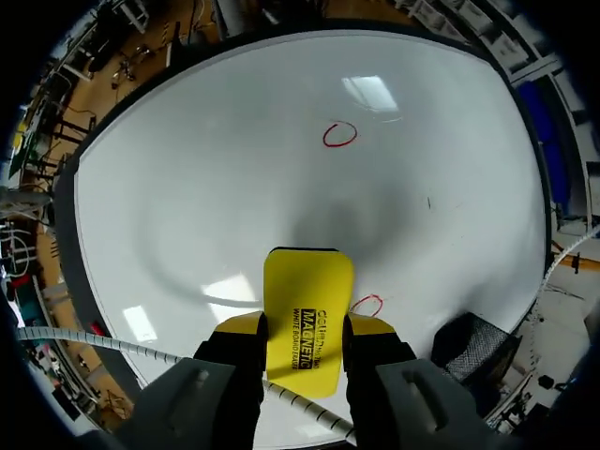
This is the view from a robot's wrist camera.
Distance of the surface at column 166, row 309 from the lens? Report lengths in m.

Around 0.159 m

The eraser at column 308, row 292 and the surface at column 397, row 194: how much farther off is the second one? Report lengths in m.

Around 0.072 m

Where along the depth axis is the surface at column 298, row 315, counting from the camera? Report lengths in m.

Around 0.092 m

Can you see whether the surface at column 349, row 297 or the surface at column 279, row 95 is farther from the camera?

The surface at column 279, row 95

